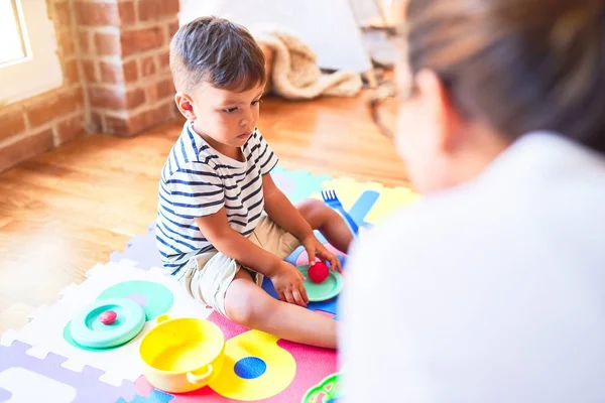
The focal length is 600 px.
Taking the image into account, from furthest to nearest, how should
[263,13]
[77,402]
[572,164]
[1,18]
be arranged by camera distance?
1. [263,13]
2. [1,18]
3. [77,402]
4. [572,164]

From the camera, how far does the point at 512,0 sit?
0.37 m

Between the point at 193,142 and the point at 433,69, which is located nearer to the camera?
the point at 433,69

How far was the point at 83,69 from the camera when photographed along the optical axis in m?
1.88

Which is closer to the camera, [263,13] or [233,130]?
[233,130]

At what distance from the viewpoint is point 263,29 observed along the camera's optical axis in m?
2.25

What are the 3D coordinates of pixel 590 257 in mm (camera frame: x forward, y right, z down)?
(364, 174, 34)

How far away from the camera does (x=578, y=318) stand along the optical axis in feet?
1.21

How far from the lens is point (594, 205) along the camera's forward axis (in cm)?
37

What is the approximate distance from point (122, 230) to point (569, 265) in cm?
116

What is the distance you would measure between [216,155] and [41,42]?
968mm

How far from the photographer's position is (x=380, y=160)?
1772 mm

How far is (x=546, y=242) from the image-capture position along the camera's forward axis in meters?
0.36

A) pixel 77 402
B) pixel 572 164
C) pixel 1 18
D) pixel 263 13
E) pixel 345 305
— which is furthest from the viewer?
pixel 263 13

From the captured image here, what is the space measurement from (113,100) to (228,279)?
41.8 inches

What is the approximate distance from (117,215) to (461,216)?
1.18 metres

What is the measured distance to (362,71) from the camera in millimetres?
2502

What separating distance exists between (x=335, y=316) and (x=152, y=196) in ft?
2.16

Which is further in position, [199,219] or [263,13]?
[263,13]

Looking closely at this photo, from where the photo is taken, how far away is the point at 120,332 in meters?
1.01

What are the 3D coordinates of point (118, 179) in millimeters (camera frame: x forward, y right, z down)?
(1609, -493, -58)

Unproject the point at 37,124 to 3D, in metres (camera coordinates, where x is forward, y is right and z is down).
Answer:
(1.73, -0.76, -0.22)

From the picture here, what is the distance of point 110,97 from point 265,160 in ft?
3.02
